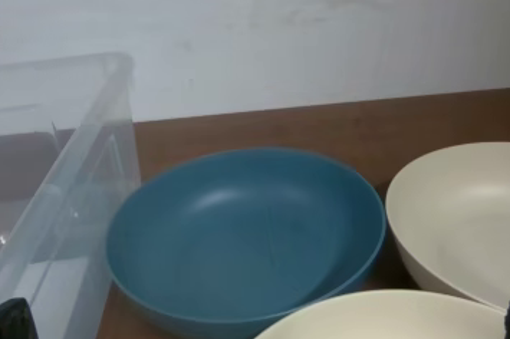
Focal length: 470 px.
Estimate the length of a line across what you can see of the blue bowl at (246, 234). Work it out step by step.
Physical size: about 19.3 cm
Opposite edges: (127, 295), (364, 181)
Size in the image = sqrt((364 - 127)^2 + (295 - 181)^2) = 263 px
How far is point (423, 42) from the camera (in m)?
0.583
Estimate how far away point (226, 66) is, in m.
0.594
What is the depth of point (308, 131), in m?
0.556
